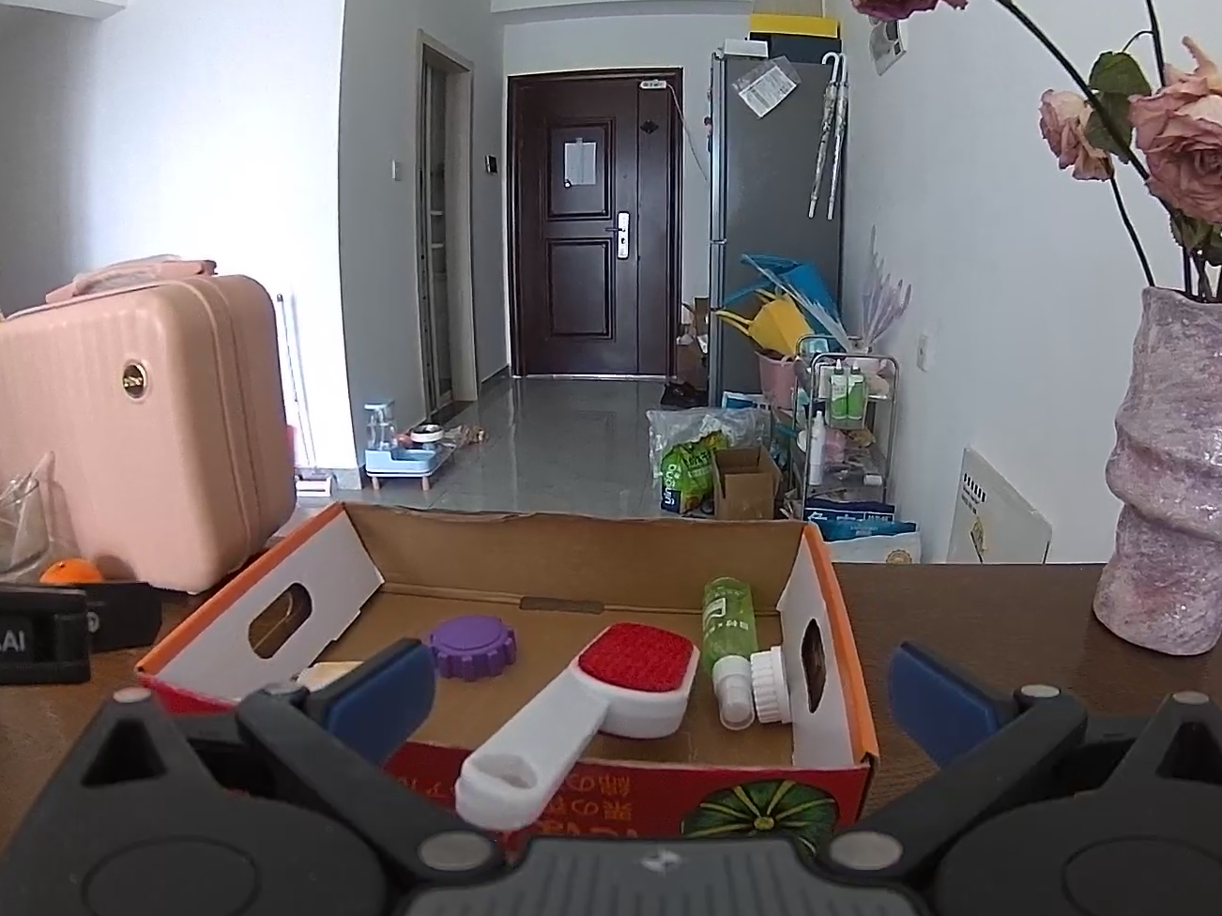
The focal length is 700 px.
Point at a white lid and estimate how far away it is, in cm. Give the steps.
Position in the image: (768, 674)
Opposite edges: (765, 650), (774, 722)
Apparent size = sqrt((774 - 765)^2 + (722 - 650)^2) = 73 px
Real size ≈ 3.8 cm
Distance from the camera = focal length * real size / apparent size = 700 * 3.8 / 73 = 36.4 cm
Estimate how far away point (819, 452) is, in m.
1.951
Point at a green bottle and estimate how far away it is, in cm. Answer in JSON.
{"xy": [732, 645], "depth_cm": 37.9}
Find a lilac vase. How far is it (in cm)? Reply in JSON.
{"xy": [1201, 424], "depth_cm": 33.3}
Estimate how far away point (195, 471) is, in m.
0.408
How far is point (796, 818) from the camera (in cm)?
23.7
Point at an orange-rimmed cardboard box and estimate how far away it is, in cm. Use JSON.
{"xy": [351, 581], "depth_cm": 44.4}
